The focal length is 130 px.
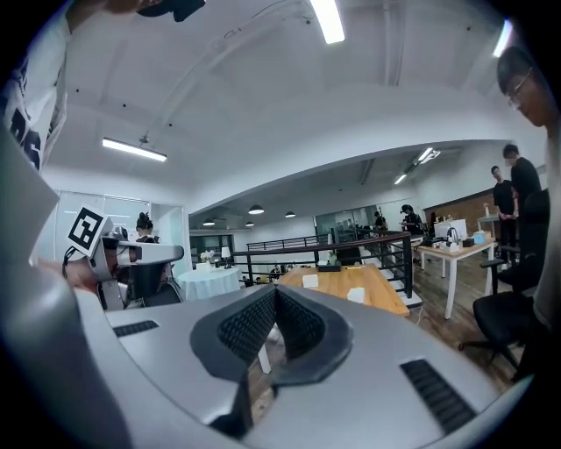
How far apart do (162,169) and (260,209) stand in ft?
10.509

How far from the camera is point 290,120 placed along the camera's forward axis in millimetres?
2143

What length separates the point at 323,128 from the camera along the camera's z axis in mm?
1873

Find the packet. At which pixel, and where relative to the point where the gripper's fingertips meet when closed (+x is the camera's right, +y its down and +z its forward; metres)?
(354, 295), offset (0.468, 0.399, 0.578)

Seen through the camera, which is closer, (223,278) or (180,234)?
(223,278)

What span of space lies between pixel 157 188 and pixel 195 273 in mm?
2609

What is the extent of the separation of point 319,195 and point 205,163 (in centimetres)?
503.4

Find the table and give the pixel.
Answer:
(372,282)

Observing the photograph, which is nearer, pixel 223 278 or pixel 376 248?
pixel 223 278

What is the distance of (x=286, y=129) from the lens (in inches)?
86.23

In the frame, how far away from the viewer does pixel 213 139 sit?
277.9 cm

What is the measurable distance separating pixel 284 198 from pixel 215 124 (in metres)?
5.059

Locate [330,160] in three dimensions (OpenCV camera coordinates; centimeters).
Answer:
(75.5, -89.7, 179.0)

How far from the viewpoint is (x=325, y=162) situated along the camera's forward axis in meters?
1.822

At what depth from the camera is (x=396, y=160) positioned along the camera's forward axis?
3775 mm

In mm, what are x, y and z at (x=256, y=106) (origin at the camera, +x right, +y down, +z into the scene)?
(-448, -2308, 2153)

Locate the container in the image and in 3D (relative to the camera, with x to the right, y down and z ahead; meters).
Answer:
(309, 282), at (0.261, 0.514, 1.045)

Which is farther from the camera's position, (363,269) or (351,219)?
(351,219)

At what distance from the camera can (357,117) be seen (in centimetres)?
162.1

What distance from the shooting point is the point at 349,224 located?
5.909 metres
